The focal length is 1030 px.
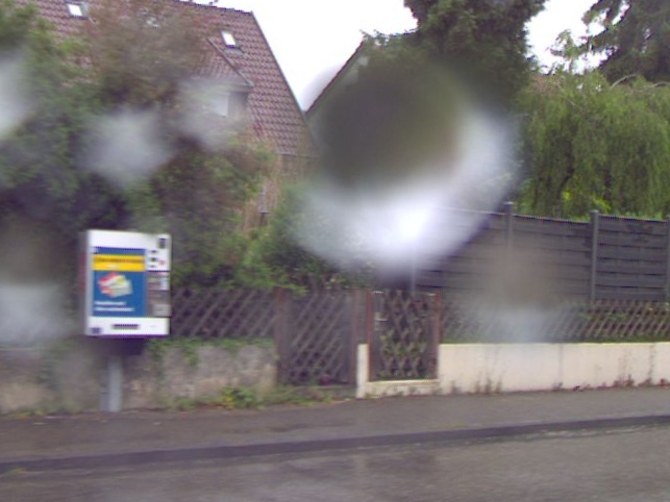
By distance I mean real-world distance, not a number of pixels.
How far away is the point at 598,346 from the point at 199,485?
6.93 metres

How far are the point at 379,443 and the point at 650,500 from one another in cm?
283

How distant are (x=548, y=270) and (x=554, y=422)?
4.64 meters

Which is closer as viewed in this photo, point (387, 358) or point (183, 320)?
point (183, 320)

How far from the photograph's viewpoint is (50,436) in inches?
398

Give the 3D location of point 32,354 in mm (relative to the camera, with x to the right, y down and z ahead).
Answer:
(-3037, 997, 9970)

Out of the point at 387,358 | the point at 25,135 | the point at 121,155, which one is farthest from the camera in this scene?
the point at 387,358

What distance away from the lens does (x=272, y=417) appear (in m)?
10.5

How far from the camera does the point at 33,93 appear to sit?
10.2 metres

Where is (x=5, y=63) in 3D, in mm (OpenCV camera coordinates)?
(-3251, -1794, 9866)

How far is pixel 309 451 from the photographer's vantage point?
9.44m

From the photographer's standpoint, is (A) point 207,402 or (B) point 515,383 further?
(B) point 515,383

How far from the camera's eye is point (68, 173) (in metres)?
10.6

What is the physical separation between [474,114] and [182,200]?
704 cm

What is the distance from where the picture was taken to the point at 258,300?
38.5ft

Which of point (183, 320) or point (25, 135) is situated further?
point (183, 320)

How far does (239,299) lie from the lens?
11678 millimetres

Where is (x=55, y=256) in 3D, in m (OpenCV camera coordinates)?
(-3.31, 0.06, 11.83)

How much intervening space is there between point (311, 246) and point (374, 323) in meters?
2.56

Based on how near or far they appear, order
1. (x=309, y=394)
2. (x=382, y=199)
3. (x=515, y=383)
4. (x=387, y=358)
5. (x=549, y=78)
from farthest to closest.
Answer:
(x=549, y=78), (x=382, y=199), (x=515, y=383), (x=387, y=358), (x=309, y=394)

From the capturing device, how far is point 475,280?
15.2 m

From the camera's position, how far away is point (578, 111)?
2204 centimetres

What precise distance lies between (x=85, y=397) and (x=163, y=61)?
346 centimetres
